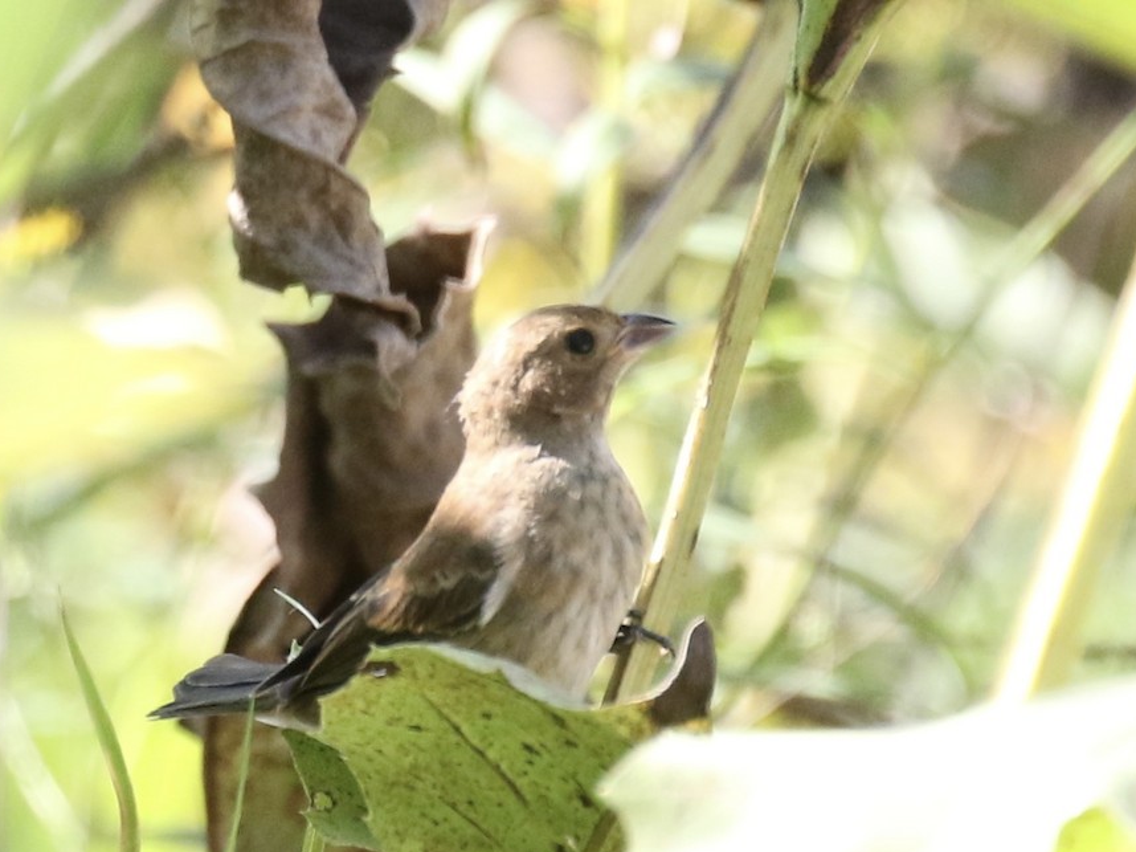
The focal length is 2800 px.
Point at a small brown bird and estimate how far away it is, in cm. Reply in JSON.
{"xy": [491, 530], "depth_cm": 62.8}
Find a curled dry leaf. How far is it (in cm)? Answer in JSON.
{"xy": [325, 558], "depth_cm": 53.5}
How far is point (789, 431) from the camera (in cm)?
79.8
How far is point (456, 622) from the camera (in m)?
0.613
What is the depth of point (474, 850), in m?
0.422
